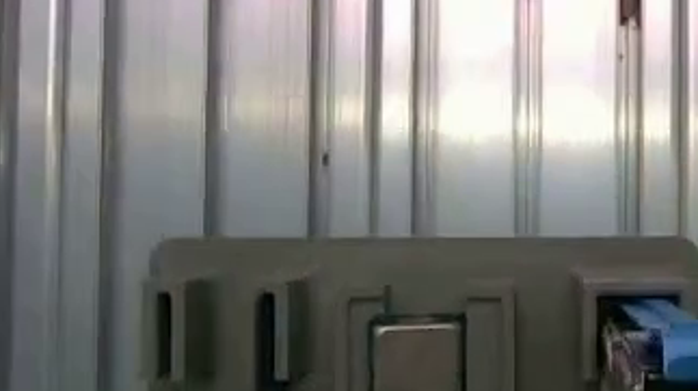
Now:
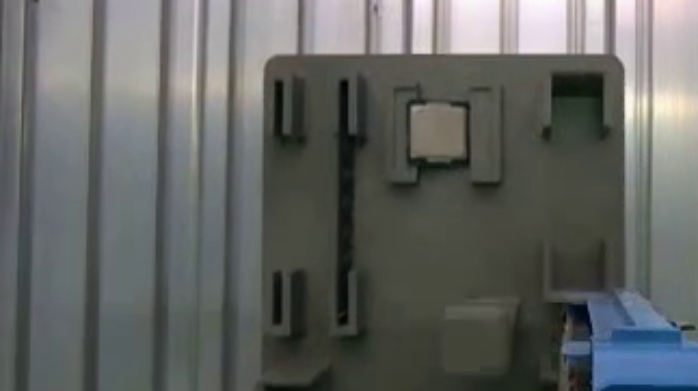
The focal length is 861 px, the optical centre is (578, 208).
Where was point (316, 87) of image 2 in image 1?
[227, 295]
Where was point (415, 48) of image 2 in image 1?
[384, 224]
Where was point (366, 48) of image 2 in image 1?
[308, 224]
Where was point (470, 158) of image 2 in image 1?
out of view
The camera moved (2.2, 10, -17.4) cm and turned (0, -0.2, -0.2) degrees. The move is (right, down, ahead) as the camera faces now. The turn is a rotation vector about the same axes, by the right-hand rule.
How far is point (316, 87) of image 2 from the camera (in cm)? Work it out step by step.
Match in image 1: (227, 295)
Lens distortion: small
Without the rotation = (227, 295) rotated by (0, 0.2, 0.2) degrees = (230, 294)
Shift in y = 294 - 87 = 207 px
Pixels from centre = 294 - 208 = 86 px
Depth = (focal length * move down - pixels from centre * move ahead) / shift = (861 * 10 - 86 * (-17.4)) / 207 = (8610 - (-1496.4)) / 207 = 10106.4 / 207 = 48.8 cm
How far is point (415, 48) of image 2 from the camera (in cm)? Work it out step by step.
Match in image 1: (384, 224)
Lens distortion: small
Without the rotation = (384, 224) rotated by (0, 0.2, 0.2) degrees = (387, 223)
Shift in y = 223 - 48 = 175 px
Pixels from centre = 223 - 208 = 15 px
Depth = (focal length * move down - pixels from centre * move ahead) / shift = (861 * 10 - 15 * (-17.4)) / 175 = (8610 - (-261)) / 175 = 8871 / 175 = 50.7 cm
